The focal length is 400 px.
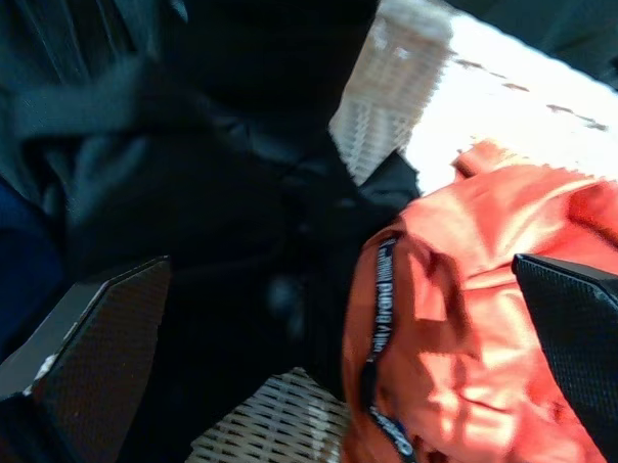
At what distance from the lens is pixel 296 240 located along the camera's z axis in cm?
19.9

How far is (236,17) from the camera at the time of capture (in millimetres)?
165

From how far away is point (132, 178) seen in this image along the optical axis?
0.159 metres

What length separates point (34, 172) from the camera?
164mm

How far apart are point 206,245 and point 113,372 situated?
0.327 feet

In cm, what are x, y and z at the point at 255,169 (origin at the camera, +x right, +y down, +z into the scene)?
(-2.5, -2.9, 18.7)

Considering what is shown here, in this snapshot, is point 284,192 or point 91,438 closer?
point 91,438

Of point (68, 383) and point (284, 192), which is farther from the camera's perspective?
point (284, 192)

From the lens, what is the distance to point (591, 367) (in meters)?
0.081

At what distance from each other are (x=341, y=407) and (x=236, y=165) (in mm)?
136

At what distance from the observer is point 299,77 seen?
0.184 meters

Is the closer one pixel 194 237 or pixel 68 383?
pixel 68 383

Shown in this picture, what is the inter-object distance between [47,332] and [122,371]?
0.017m

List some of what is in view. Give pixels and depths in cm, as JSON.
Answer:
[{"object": "black garment", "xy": [227, 191], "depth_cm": 17.3}]

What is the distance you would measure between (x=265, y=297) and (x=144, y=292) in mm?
105

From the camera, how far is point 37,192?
0.541 ft

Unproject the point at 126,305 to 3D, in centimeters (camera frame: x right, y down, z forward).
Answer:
(-3.6, 1.5, 7.9)

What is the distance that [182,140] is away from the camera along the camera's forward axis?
168 mm
